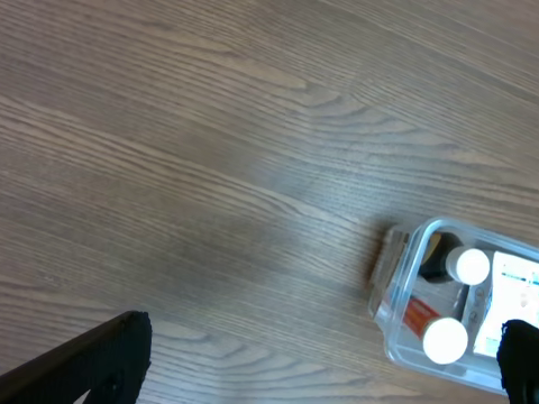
Input: Are the gripper fingertips closer than 22 inches to the container @ (395, 285)?
A. Yes B. No
Output: A. Yes
